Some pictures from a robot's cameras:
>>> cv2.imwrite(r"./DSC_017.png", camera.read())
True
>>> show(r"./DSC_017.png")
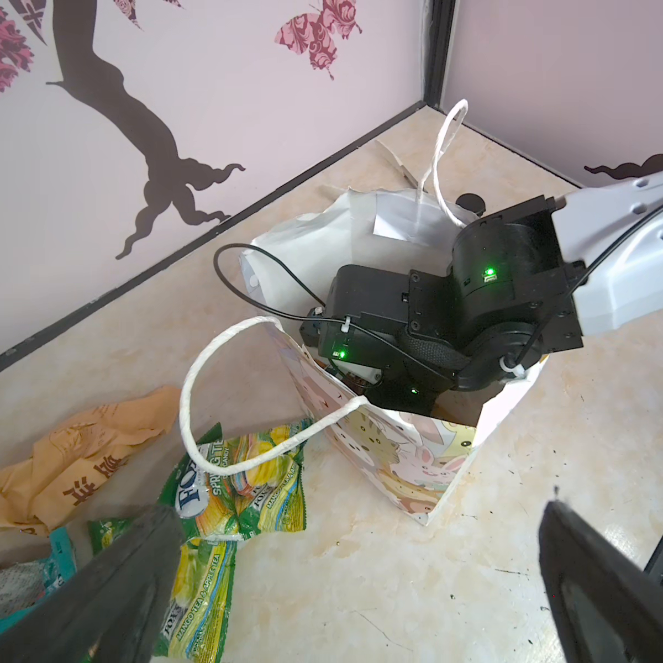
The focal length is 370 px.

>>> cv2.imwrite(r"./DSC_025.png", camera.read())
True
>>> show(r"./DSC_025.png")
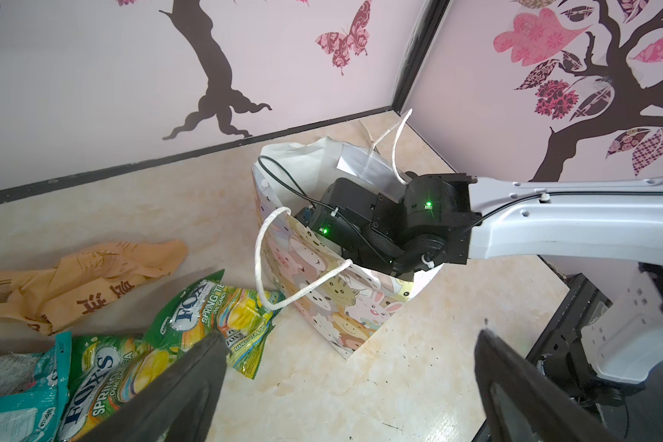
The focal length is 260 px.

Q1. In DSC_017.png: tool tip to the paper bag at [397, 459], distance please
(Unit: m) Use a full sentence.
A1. The distance separating the paper bag at [397, 459] from the fingertips is 0.178m.

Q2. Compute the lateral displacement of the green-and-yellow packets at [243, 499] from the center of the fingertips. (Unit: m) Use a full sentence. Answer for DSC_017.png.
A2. The left-right offset of the green-and-yellow packets at [243, 499] with respect to the end effector is 0.114m to the left.

